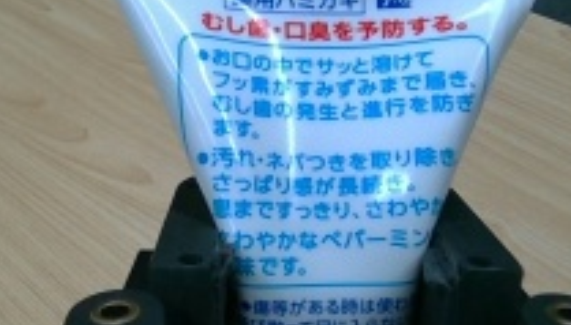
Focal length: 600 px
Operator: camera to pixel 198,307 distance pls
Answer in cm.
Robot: 7.4 centimeters
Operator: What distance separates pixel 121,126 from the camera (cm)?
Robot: 31.5 centimeters
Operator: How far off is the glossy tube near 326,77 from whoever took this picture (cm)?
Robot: 8.2 centimeters
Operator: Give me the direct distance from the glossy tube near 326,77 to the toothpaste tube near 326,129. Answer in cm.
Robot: 0.7 centimeters
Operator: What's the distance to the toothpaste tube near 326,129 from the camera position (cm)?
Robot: 8.1 centimeters
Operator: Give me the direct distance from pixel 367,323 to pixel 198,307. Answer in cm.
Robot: 2.4 centimeters
